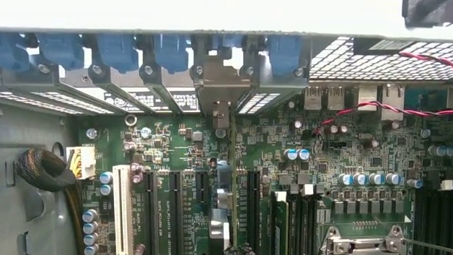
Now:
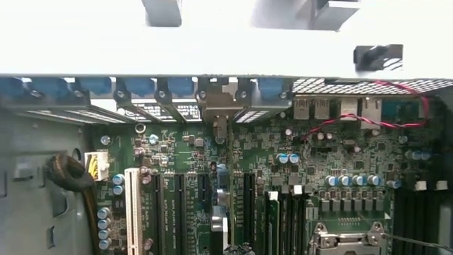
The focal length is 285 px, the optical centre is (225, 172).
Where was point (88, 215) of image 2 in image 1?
[72, 218]
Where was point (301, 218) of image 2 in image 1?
[312, 221]
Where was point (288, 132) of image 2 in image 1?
[297, 125]
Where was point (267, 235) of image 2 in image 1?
[274, 240]
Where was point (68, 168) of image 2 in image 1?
[44, 164]
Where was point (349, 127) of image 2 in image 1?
[366, 119]
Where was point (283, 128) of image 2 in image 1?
[292, 121]
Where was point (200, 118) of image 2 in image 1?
[198, 109]
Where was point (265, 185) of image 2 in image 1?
[271, 184]
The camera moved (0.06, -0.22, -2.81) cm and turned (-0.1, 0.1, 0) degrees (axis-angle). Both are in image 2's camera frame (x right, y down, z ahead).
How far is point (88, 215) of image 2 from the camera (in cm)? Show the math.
Match in image 1: (72, 218)
Lens distortion: small
With the camera's turn undone = (72, 218) rotated by (0.1, -0.1, 0) degrees = (71, 218)
Parallax in x = 71 − 88 = -17 px
Pixels from centre = 71 − 225 = -154 px
Depth = (focal length × move right − pixels from centre × move ahead) ÷ parallax = (285 × 0.06 − (-154) × (-2.81)) ÷ (-17) = (17.1 − 432.74) ÷ (-17) = -415.64 ÷ (-17) = 24.4 cm
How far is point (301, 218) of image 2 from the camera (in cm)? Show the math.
Match in image 1: (312, 221)
Lens distortion: small
With the camera's turn undone = (312, 221) rotated by (0.1, -0.1, 0) degrees = (311, 220)
Parallax in x = 311 − 301 = 10 px
Pixels from centre = 311 − 225 = 86 px
Depth = (focal length × move right − pixels from centre × move ahead) ÷ parallax = (285 × 0.06 − 86 × (-2.81)) ÷ 10 = (17.1 − (-241.66)) ÷ 10 = 258.76 ÷ 10 = 25.9 cm
